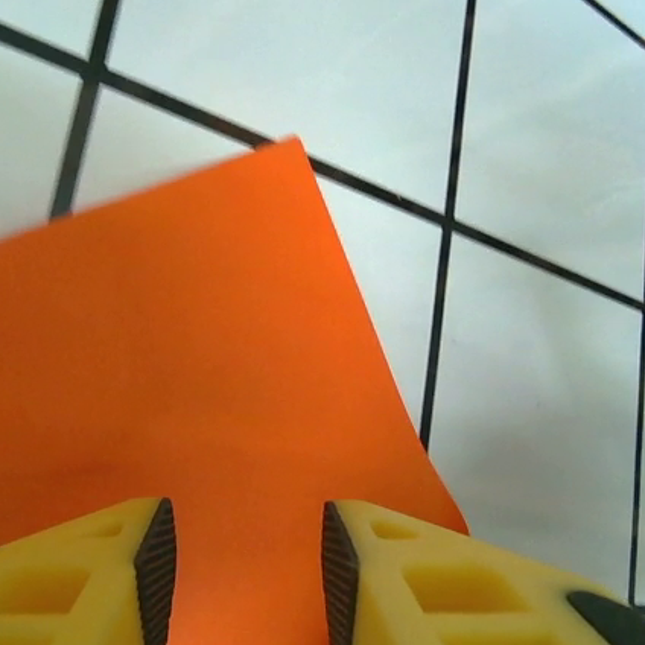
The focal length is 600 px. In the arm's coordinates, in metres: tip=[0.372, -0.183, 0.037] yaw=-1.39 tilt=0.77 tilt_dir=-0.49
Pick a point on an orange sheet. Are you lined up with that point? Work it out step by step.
Orange sheet: pixel (171, 341)
Spot straight below the gripper: (173, 495)
Error right in the picture ≈ -0.001 m
Error up in the picture ≈ 0.031 m
Picture right, in the arm's axes = (cos(yaw), sin(yaw)) = (cos(-1.39), sin(-1.39)) = (0.180, -0.984)
Picture up, in the arm's axes = (-sin(yaw), cos(yaw)) = (0.984, 0.180)
Move = error right × picture right + error up × picture up = -0.001 × (0.180, -0.984) + 0.031 × (0.984, 0.180) = (0.030, 0.007) m
New position = tip + move = (0.372, -0.183) + (0.030, 0.007) = (0.402, -0.176) m
Length of the move = √(0.030² + 0.007²) = 0.031 m
Lined up (within 0.02 m)? 0.031 ≥ 0.02, so no
